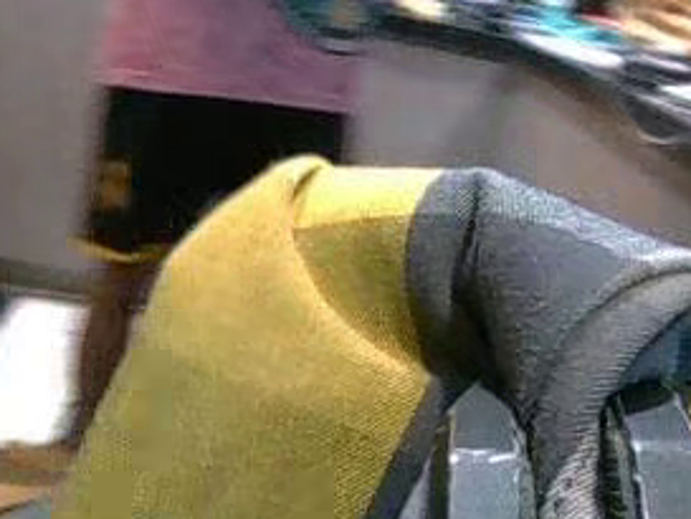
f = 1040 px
Which is at a greater distance from the camera, pixel (320, 206) or pixel (628, 424)?
pixel (320, 206)
Estimate the distance from the camera to pixel (335, 287). Measure in centimeters.
around 11.6 cm
camera to pixel (439, 368) distance pls
Measure in centimeters.
around 10.9 cm
Tell me the distance from the camera to pixel (211, 368). Measure in centimeters.
around 11.0 cm
How far into the scene is pixel (365, 391), counting from the camera in centimeters?
around 10.5 cm
Looking at this photo, what's the depth of pixel (550, 325) in centimeters?
around 9.8 cm
